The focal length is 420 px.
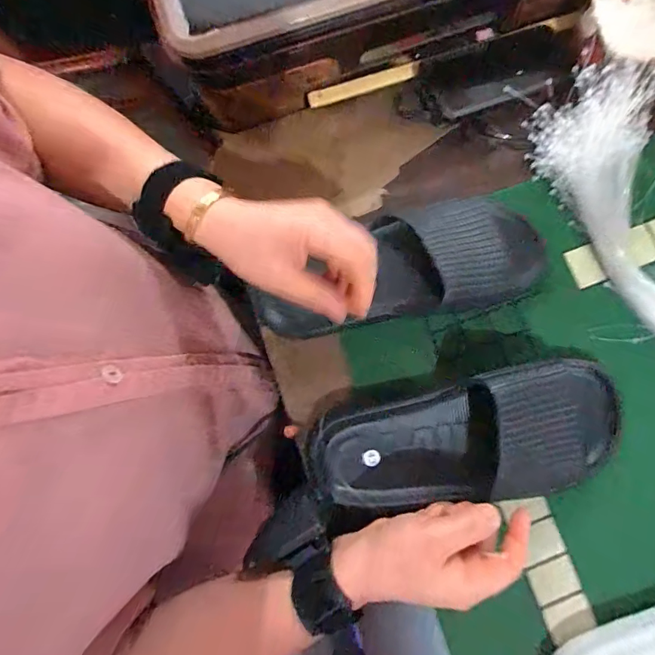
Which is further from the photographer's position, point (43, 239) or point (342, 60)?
point (342, 60)

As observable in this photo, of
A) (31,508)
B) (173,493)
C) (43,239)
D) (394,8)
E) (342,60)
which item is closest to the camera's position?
(31,508)

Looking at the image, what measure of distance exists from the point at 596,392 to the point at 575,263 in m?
0.124

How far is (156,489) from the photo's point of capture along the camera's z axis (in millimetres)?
298

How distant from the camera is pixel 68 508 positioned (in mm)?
247

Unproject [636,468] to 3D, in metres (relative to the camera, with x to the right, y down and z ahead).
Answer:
(0.280, 0.125, 0.363)

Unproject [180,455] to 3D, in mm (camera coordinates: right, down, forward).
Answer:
(-95, 83, 317)

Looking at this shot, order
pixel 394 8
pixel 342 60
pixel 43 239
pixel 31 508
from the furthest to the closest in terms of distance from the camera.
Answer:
1. pixel 342 60
2. pixel 394 8
3. pixel 43 239
4. pixel 31 508

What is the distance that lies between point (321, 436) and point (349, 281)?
6.01 inches

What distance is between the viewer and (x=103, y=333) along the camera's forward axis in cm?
26.6

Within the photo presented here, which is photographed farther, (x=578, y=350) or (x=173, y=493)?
(x=578, y=350)

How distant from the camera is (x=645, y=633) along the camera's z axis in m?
0.333

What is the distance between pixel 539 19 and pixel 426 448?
18.38 inches

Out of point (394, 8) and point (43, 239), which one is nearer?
point (43, 239)

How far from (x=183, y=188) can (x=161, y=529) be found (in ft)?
0.747

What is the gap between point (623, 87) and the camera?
12.53 inches

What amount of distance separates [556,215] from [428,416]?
23.4 cm

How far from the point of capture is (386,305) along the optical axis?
38.6 cm

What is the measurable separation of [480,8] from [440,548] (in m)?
0.480

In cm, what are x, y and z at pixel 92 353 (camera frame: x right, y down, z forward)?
(-12.5, 1.1, 25.6)

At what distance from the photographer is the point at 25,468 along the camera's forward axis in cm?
22.8

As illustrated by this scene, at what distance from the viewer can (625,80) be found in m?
0.315

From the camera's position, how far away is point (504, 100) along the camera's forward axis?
38.0cm
